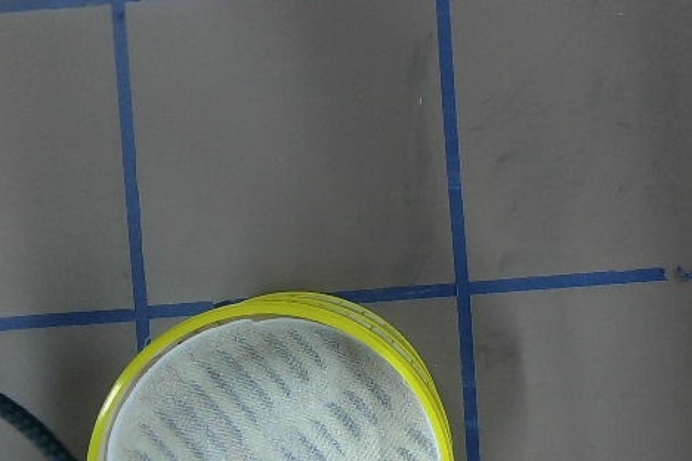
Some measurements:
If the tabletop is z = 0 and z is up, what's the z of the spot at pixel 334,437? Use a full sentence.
The spot at pixel 334,437 is 3.3 in above the tabletop.
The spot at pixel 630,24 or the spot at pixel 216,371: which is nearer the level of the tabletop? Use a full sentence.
The one that's lower is the spot at pixel 630,24.
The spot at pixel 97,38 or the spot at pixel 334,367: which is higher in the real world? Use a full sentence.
The one that's higher is the spot at pixel 334,367.
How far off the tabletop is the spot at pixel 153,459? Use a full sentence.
The spot at pixel 153,459 is 3.3 in above the tabletop.
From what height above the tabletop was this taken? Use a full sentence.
The camera is 20.5 in above the tabletop.
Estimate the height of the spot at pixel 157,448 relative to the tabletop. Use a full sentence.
Measured up from the tabletop, the spot at pixel 157,448 is at 3.3 in.
